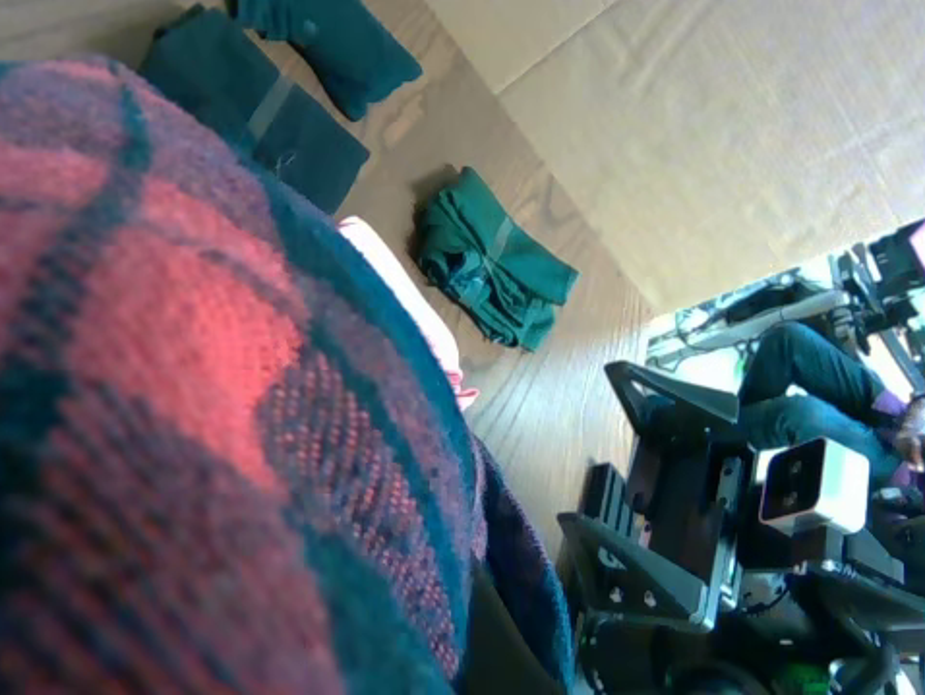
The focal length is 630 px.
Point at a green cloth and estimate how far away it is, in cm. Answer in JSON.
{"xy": [496, 271], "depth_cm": 60.4}
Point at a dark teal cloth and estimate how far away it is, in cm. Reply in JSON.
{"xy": [355, 55], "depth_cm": 55.9}
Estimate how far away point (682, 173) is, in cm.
78.6
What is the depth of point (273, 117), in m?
0.445
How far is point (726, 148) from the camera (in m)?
0.748
